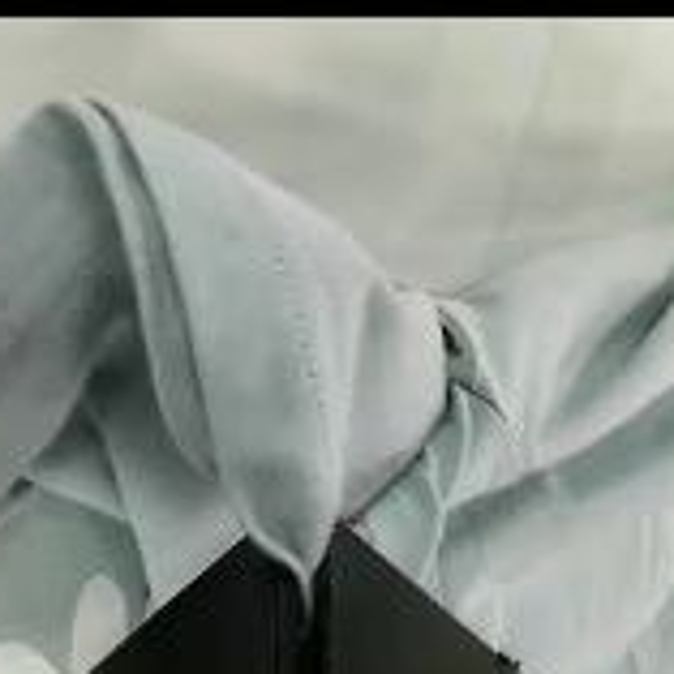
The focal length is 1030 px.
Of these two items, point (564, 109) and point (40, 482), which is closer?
point (40, 482)

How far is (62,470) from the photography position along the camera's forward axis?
0.623ft

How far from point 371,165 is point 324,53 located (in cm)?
2.8

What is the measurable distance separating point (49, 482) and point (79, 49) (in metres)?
0.08

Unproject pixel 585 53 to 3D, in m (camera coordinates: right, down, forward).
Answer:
(0.067, -0.076, 0.282)

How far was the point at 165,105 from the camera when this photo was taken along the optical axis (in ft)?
0.65

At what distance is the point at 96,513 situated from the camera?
0.20 metres

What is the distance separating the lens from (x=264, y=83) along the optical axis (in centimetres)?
21.1

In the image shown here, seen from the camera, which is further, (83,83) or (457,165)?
(457,165)

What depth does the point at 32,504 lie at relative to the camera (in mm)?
195

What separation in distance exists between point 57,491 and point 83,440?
1.1 cm

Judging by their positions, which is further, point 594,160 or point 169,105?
point 594,160

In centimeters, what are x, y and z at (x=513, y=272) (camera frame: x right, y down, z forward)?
(4.8, -1.7, 28.1)

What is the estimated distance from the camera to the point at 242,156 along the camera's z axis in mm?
212

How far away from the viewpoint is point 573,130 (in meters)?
0.29

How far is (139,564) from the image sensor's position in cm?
21.5

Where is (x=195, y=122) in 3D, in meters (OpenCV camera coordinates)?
(-0.028, -0.042, 0.202)

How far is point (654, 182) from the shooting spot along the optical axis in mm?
319

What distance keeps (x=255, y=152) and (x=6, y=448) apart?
0.08 metres

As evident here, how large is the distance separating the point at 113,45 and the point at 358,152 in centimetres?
6.5

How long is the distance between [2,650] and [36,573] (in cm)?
1.6
